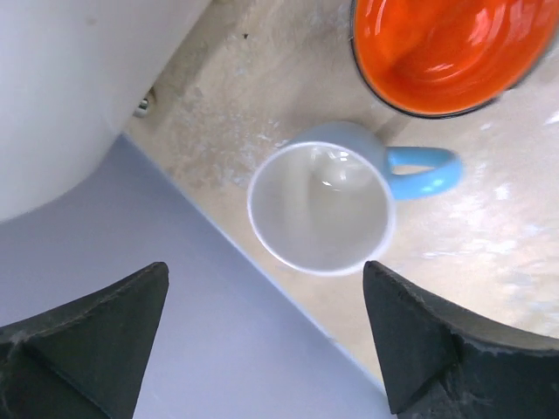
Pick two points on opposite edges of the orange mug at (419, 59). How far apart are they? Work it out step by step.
Actual size ~ 7.9 cm
Edge pixels: (355, 59), (538, 59)
Size in the image = 538 - 355 = 183 px
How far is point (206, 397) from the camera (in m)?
0.275
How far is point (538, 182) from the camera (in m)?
0.242
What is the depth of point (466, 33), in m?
0.214
